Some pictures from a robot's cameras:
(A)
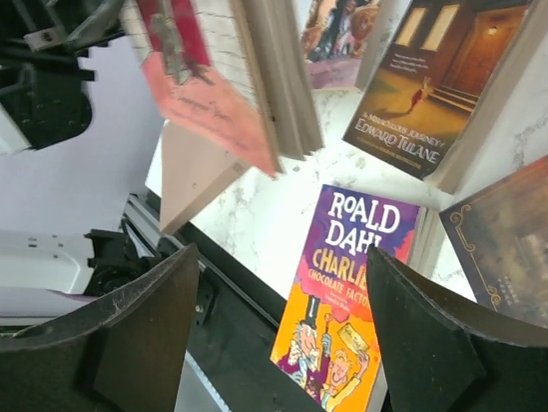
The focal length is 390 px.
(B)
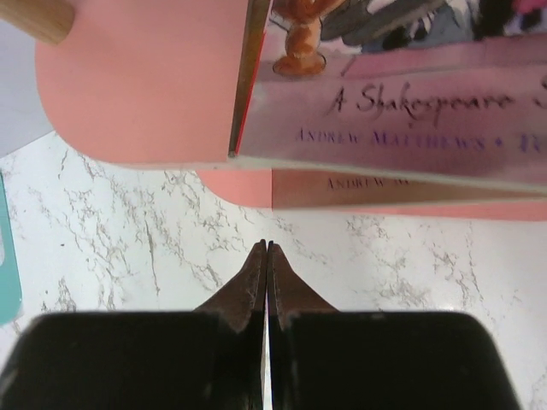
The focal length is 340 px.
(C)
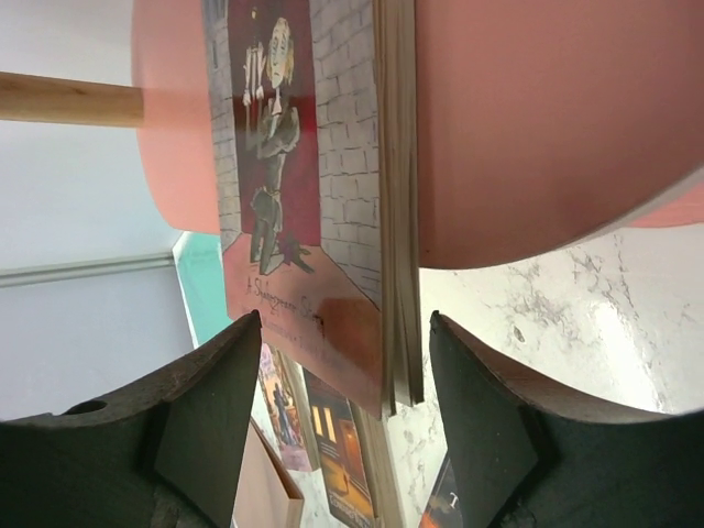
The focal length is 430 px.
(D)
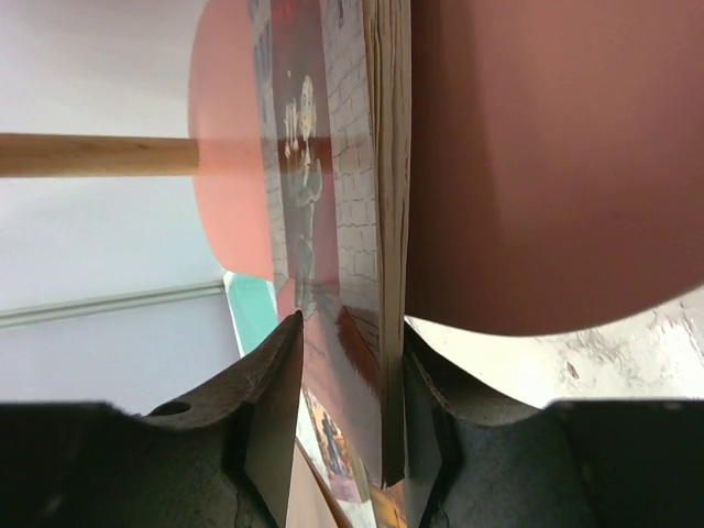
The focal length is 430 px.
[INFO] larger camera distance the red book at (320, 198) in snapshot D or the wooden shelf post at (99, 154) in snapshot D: The wooden shelf post
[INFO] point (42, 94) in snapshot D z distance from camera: 37 cm
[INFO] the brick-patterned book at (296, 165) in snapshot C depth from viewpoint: 14 cm
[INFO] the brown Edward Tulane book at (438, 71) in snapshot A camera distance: 32 cm
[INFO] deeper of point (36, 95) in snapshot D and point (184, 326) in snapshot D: Point (184, 326) in snapshot D
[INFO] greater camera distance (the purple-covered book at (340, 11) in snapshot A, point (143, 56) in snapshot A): The purple-covered book at (340, 11) in snapshot A
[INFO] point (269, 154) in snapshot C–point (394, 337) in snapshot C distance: 8 cm
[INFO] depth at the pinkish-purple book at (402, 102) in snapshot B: 9 cm
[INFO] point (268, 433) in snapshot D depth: 9 cm
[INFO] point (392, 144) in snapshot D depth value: 11 cm
